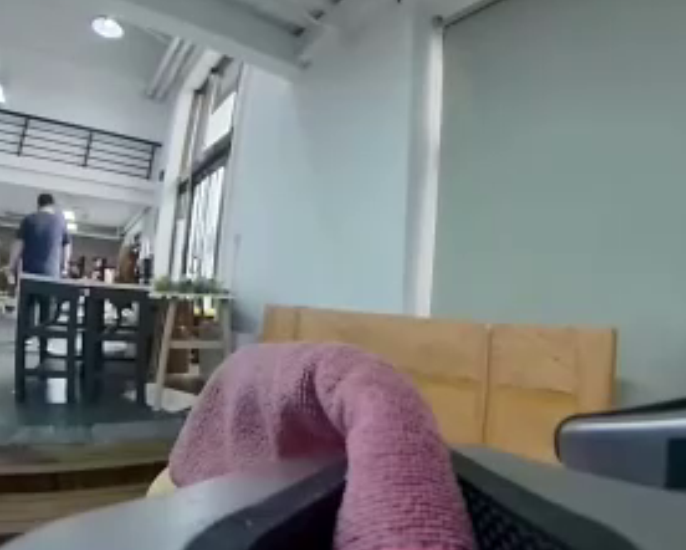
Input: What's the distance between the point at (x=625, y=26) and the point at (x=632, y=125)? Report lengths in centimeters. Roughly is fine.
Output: 44 cm
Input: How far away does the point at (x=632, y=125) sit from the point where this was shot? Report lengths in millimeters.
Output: 1009 mm
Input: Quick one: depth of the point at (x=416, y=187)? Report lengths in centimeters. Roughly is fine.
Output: 164 cm
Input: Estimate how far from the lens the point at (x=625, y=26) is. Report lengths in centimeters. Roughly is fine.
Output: 100 cm
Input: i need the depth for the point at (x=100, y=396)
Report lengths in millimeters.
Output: 2338 mm
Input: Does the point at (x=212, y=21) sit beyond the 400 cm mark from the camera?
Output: No
